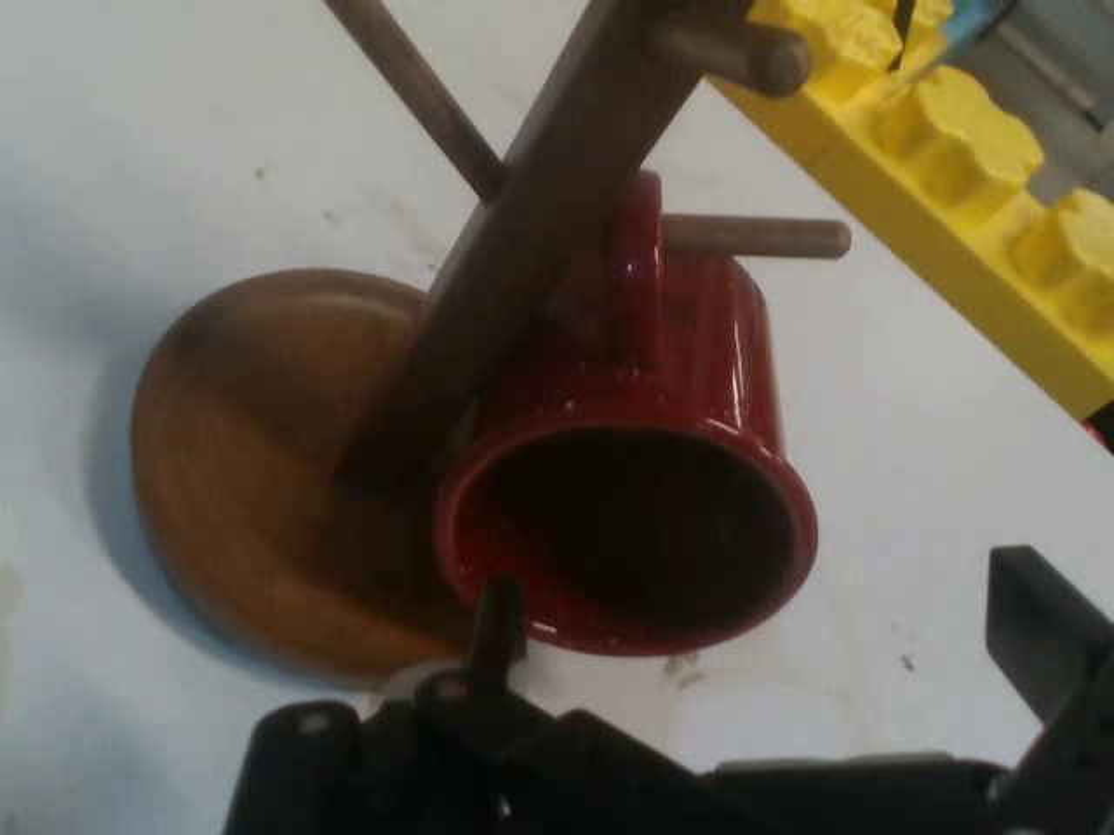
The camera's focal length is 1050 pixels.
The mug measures 9.1 cm across.
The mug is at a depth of 24.3 cm.
